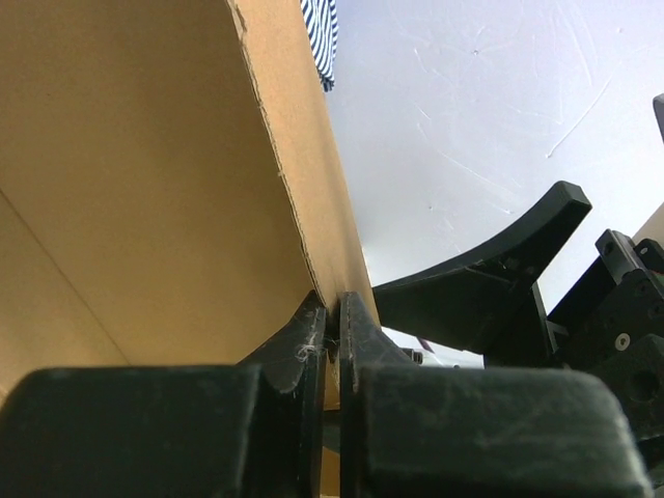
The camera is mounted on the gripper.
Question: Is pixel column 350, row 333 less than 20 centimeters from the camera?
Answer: Yes.

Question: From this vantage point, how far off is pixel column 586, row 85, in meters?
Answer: Around 0.537 meters.

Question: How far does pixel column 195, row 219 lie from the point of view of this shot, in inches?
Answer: Around 7.5 inches.

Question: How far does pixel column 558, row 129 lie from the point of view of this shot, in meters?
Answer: Around 0.566 meters.

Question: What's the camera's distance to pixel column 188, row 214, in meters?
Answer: Around 0.190 meters.

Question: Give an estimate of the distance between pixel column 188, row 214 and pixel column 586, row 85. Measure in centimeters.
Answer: Around 57.3 centimeters.

